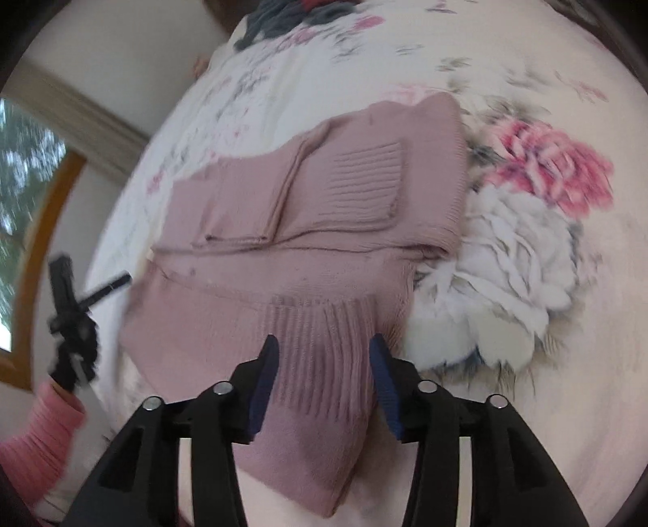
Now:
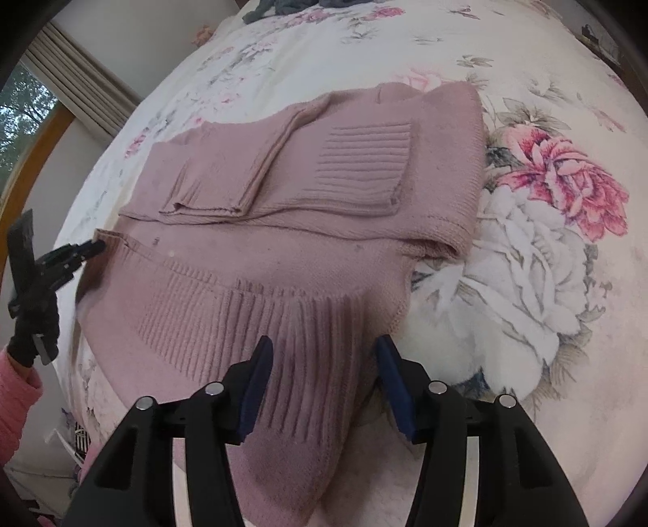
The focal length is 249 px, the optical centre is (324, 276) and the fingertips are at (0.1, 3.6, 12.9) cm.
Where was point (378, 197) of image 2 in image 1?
[378, 213]
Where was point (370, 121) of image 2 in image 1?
[366, 144]
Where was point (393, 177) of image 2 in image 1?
[389, 194]
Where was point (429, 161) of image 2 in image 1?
[418, 174]
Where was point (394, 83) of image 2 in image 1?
[383, 102]
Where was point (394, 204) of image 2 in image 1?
[392, 218]
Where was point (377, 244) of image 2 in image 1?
[382, 253]
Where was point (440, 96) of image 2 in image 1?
[423, 111]
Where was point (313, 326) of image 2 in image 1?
[335, 327]
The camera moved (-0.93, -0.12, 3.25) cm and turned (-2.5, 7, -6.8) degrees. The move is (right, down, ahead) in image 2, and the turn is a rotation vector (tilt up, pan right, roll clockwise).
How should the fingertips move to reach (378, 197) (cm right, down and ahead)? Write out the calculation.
Match in image 1: (378, 213)
Lens distortion: small
With the camera's turn undone = (378, 213) rotated by (2.5, -7, 6.8) degrees = (355, 208)
Parallax in x = 355 - 378 = -23 px
Pixels from centre = 355 - 324 = 31 px
Depth = (focal length * move right - pixels from centre * move ahead) / parallax = (249 * (-0.93) - 31 * 3.25) / (-23) = (-231.57 - 100.75) / (-23) = -332.32 / (-23) = 14.4 cm
Right of the camera: about 3.3 cm
Down from the camera: about -4.8 cm
From the fingertips = (right, down, depth) - fingertips = (3.3, -4.8, 14.4) - (0.1, 3.6, 12.9) = (3.2, -8.4, 1.5) cm
Between the fingers? no
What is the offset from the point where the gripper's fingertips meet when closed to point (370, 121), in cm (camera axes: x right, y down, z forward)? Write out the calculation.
Match in image 1: (366, 144)
Lens distortion: significant, but it mostly cancels in the depth
With the camera's turn undone = (366, 144) rotated by (2.5, -7, 6.8) degrees = (352, 136)
Parallax in x = 352 - 370 = -18 px
Pixels from centre = 352 - 324 = 28 px
Depth = (focal length * move right - pixels from centre * move ahead) / parallax = (249 * (-0.93) - 28 * 3.25) / (-18) = (-231.57 - 91) / (-18) = -322.57 / (-18) = 17.9 cm
Right of the camera: about 3.9 cm
Down from the camera: about -13.1 cm
From the fingertips = (right, down, depth) - fingertips = (3.9, -13.1, 17.9) - (0.1, 3.6, 12.9) = (3.8, -16.7, 5.0) cm
Between the fingers? no
